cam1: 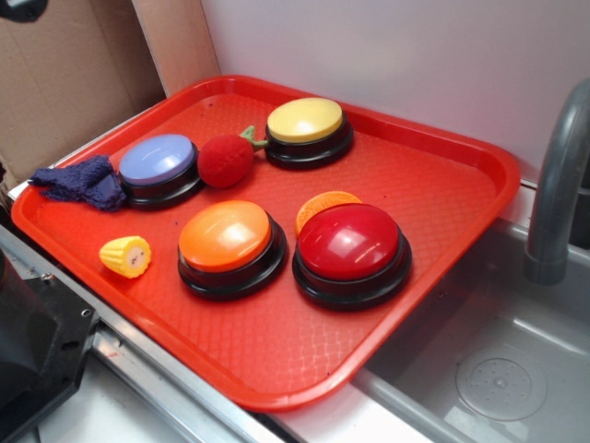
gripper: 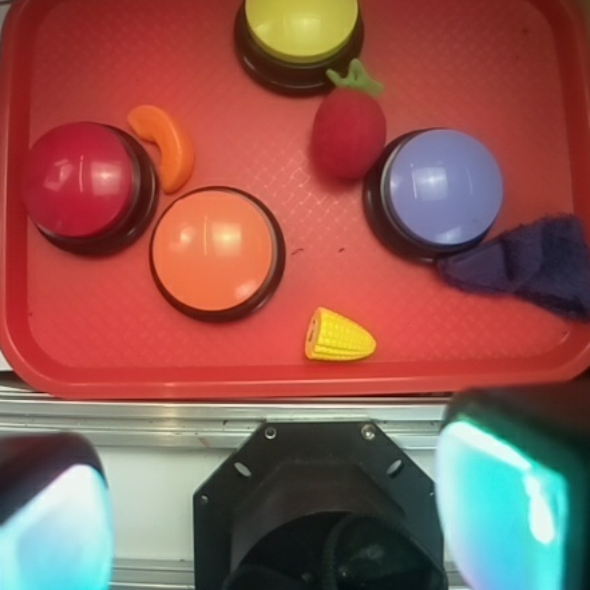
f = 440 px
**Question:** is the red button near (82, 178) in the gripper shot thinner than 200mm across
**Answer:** yes

